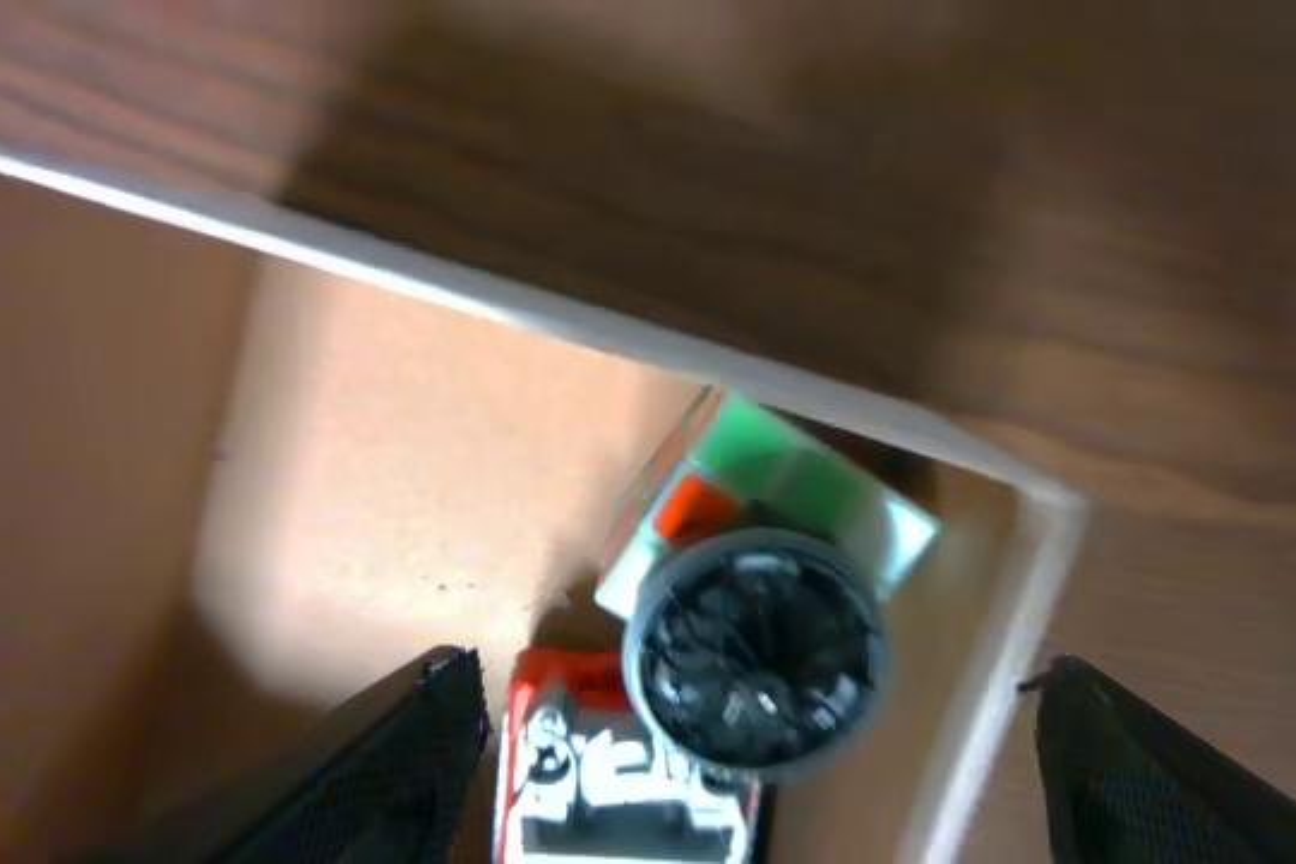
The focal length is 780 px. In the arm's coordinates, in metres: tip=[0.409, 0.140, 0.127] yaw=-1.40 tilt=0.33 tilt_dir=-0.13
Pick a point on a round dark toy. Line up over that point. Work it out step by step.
Round dark toy: pixel (757, 654)
Where the gripper would land: (724, 581)
Error right in the picture ≈ 0.007 m
Error up in the picture ≈ -0.014 m
Picture right, in the arm's axes = (cos(yaw), sin(yaw)) = (cos(-1.40), sin(-1.40)) = (0.170, -0.985)
Picture up, in the arm's axes = (-sin(yaw), cos(yaw)) = (0.985, 0.170)
Move = error right × picture right + error up × picture up = 0.007 × (0.170, -0.985) + (-0.014) × (0.985, 0.170) = (-0.013, -0.009) m
New position = tip + move = (0.409, 0.140) + (-0.013, -0.009) = (0.396, 0.131) m
Distance to move = √((-0.013)² + (-0.009)²) = 0.016 m
Lined up already (within 0.02 m)? 0.016 < 0.02, so yes
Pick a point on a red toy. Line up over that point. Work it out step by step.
Red toy: pixel (620, 774)
Where the gripper would land: (724, 581)
Error right in the picture ≈ -0.022 m
Error up in the picture ≈ -0.054 m
Picture right, in the arm's axes = (cos(yaw), sin(yaw)) = (cos(-1.40), sin(-1.40)) = (0.170, -0.985)
Picture up, in the arm's axes = (-sin(yaw), cos(yaw)) = (0.985, 0.170)
Move = error right × picture right + error up × picture up = -0.022 × (0.170, -0.985) + (-0.054) × (0.985, 0.170) = (-0.057, 0.012) m
New position = tip + move = (0.409, 0.140) + (-0.057, 0.012) = (0.352, 0.152) m
Distance to move = √((-0.057)² + 0.012²) = 0.058 m
Lined up already (within 0.02 m)? 0.058 ≥ 0.02, so no
